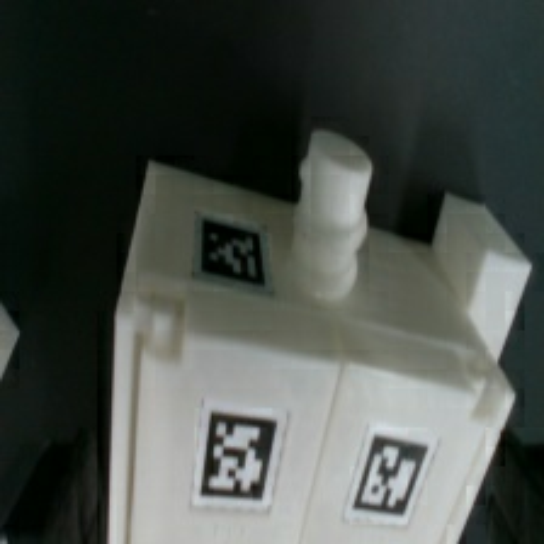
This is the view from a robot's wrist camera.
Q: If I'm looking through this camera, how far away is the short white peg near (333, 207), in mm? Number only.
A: 118
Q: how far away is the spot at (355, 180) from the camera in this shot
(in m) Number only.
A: 0.116
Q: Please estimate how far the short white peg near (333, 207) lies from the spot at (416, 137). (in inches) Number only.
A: 2.3
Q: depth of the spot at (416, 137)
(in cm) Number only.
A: 15.8
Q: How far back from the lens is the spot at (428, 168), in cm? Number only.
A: 16.3
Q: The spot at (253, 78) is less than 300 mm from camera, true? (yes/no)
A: Yes.
